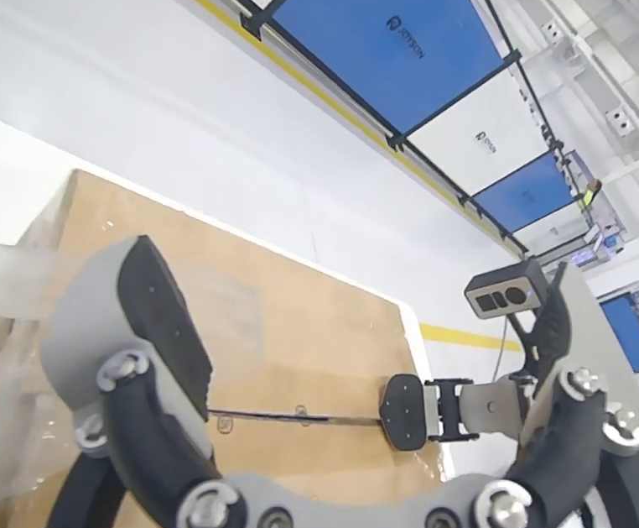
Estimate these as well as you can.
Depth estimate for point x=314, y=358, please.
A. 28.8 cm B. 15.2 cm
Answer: A.
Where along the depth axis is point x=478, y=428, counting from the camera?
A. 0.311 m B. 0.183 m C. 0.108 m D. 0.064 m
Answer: A.
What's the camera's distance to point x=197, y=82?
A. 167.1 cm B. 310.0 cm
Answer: A.
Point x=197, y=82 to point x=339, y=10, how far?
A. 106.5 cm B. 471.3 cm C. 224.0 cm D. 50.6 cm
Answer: A.
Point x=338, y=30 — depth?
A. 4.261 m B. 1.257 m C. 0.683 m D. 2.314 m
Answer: D.
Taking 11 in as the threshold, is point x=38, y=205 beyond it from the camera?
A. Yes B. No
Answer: A.
